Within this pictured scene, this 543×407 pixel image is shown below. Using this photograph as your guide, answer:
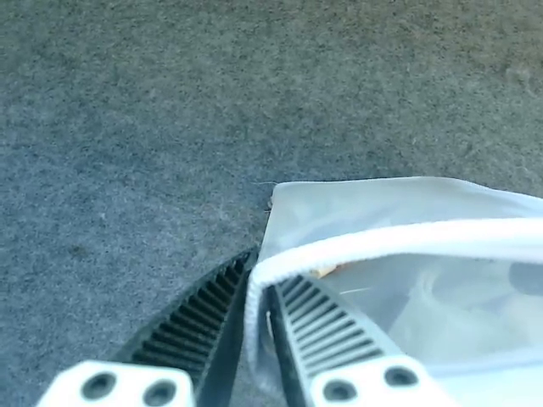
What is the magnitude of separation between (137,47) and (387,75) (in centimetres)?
20.1

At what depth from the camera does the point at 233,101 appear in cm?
29.7

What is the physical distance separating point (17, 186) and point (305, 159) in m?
0.205

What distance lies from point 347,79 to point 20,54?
0.256 m

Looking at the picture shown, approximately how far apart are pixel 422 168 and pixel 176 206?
0.185 m

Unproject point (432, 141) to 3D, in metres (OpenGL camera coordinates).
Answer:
(0.126, 0.047, -0.298)

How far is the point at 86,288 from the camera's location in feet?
0.838

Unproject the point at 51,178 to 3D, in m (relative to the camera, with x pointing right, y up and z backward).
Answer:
(-0.154, 0.017, -0.273)

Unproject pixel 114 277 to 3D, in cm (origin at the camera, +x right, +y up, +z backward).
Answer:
(-10.4, -5.1, -25.8)

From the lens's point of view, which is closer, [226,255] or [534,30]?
[226,255]

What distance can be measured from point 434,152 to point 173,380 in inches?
10.83

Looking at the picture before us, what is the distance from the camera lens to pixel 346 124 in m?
0.298

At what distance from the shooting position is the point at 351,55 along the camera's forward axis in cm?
31.4

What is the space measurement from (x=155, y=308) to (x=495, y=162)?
272mm

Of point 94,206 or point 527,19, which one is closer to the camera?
point 94,206

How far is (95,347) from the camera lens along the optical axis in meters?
0.247

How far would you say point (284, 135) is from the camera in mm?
293

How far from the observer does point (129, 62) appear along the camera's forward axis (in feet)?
0.986

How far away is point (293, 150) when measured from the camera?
0.950ft

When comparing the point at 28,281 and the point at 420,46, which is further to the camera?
the point at 420,46

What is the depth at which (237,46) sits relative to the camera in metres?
0.310
